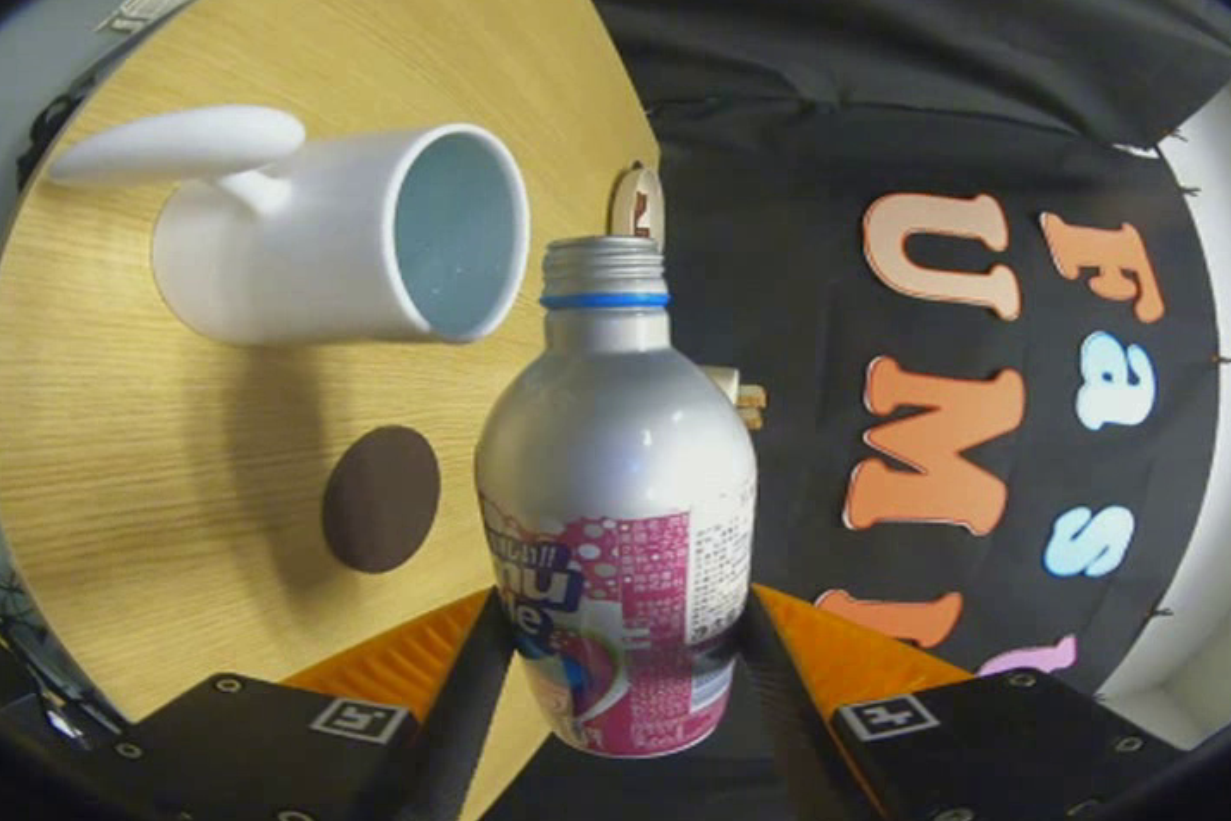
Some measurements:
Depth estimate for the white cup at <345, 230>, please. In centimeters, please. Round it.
12 centimeters or so.
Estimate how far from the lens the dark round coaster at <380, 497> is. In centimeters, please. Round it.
It's 27 centimeters away.
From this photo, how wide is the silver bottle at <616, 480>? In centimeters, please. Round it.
About 6 centimeters, judging by the image.
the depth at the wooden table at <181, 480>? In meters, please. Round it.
0.14 meters or so.
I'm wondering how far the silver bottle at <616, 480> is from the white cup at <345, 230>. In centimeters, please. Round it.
I'd say 10 centimeters.
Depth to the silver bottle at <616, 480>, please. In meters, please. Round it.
0.11 meters from the camera.
